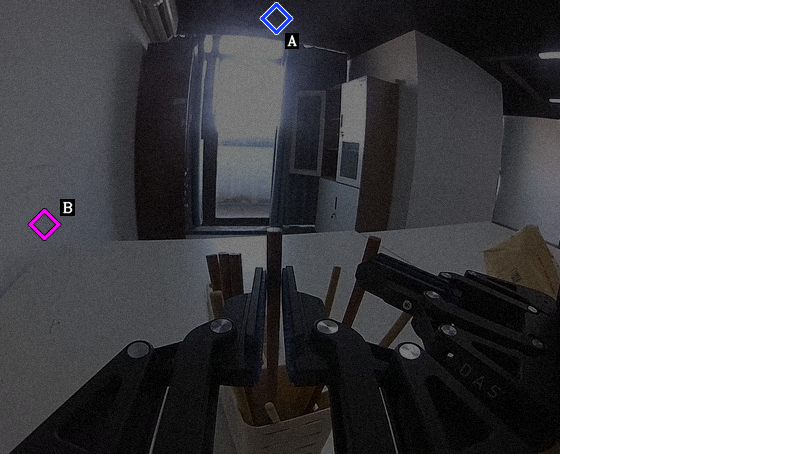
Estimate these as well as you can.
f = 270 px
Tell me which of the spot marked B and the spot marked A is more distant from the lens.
spot marked A
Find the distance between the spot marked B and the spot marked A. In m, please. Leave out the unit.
2.77
